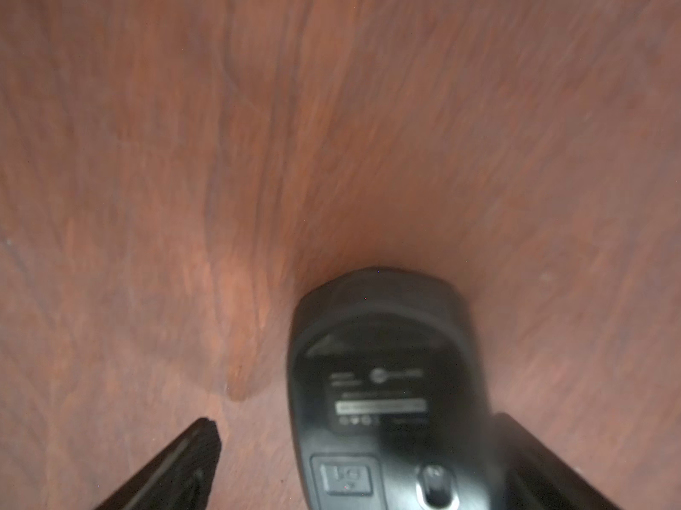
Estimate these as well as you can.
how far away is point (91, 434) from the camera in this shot 5 inches
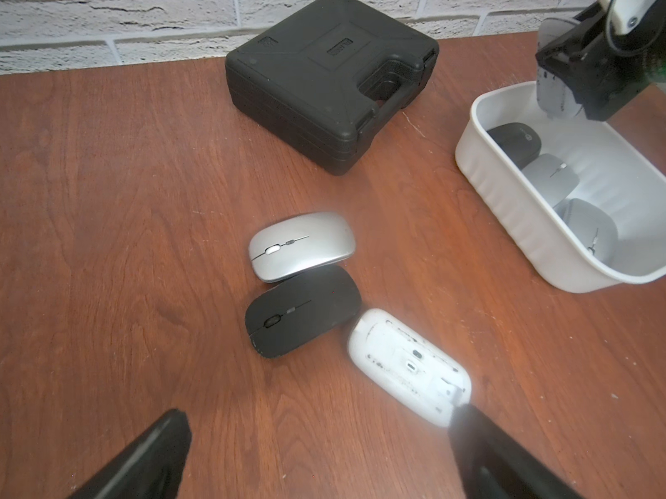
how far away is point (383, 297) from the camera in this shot 12 inches
